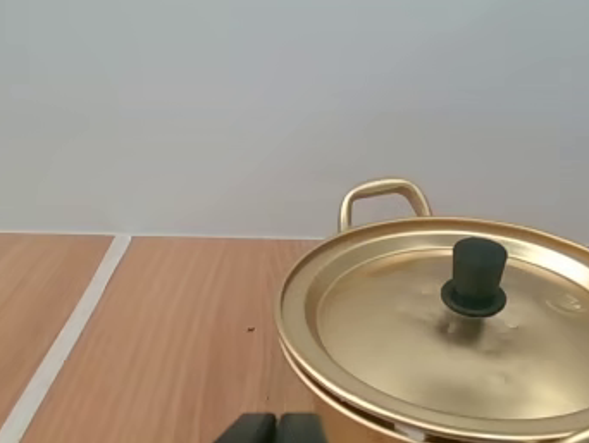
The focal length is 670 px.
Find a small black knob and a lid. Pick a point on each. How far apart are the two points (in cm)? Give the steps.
Small black knob: pixel (471, 293), depth: about 27.9 cm
Lid: pixel (474, 330), depth: about 27.2 cm
Offset across the image: about 1.4 cm
Depth offset = 27.9 - 27.2 = 0.7 cm
Straight-line distance = sqrt(offset across the image^2 + depth offset^2) = sqrt(1.4^2 + 0.7^2) = 1.6 cm
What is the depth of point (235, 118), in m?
0.452
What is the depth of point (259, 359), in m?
0.374
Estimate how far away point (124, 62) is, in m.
0.432
